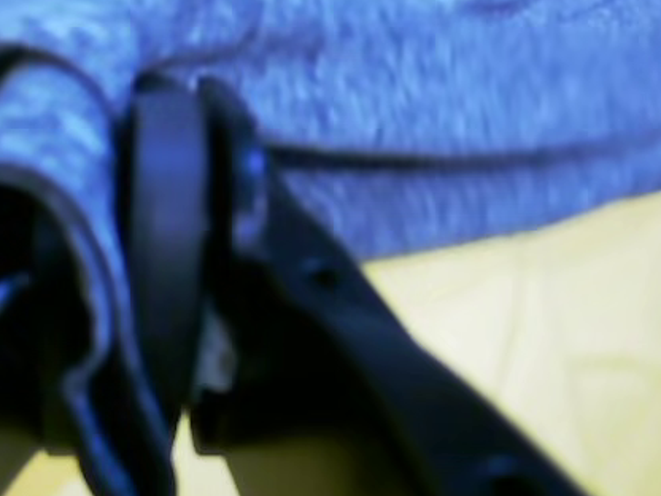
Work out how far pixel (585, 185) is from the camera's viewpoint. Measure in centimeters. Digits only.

26.8

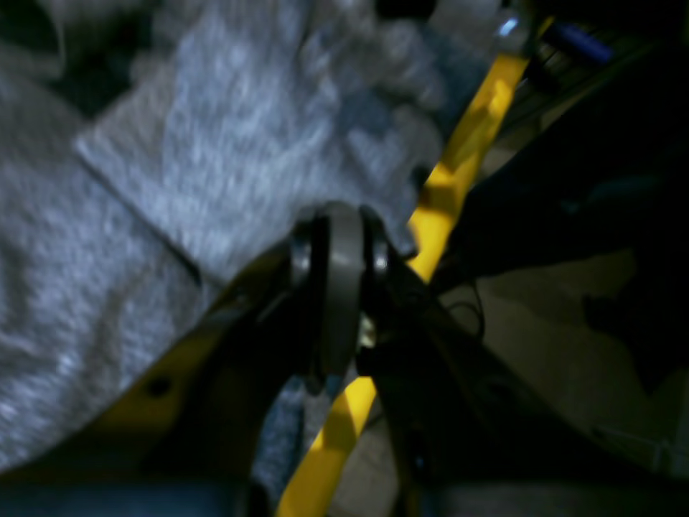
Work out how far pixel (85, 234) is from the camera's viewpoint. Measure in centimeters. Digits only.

12.0

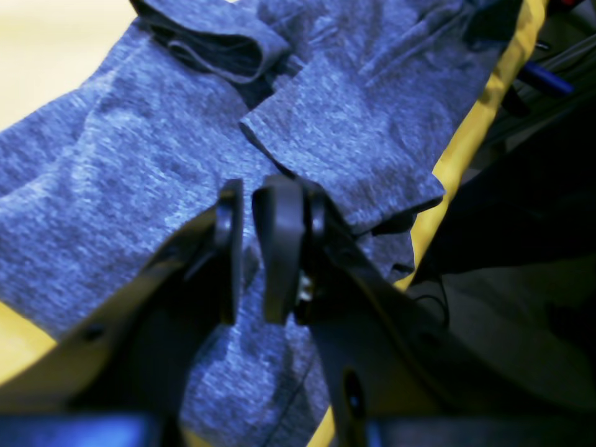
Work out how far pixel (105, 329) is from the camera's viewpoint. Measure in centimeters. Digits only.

6.0

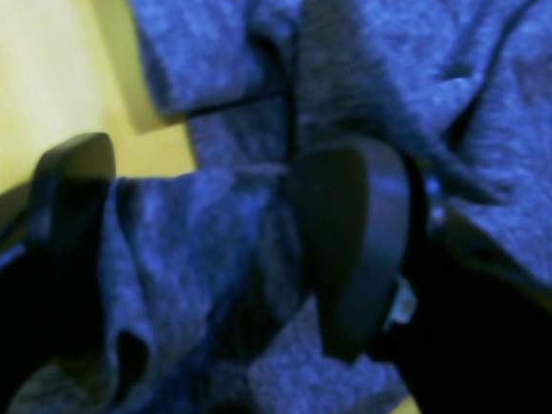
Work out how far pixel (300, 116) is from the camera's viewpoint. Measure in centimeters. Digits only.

13.4

